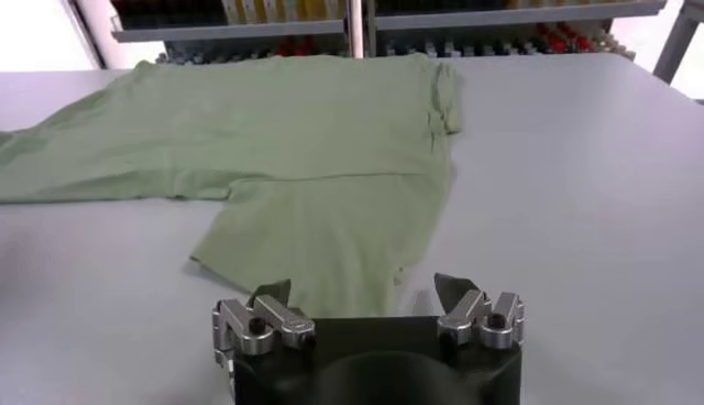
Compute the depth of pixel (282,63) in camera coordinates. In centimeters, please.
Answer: About 63.2 cm
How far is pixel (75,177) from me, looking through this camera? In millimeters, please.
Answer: About 377 mm
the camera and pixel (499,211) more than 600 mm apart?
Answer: No
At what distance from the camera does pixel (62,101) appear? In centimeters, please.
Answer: About 57.2 cm
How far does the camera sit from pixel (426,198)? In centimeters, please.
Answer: About 31.6 cm
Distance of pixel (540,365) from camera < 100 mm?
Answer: No
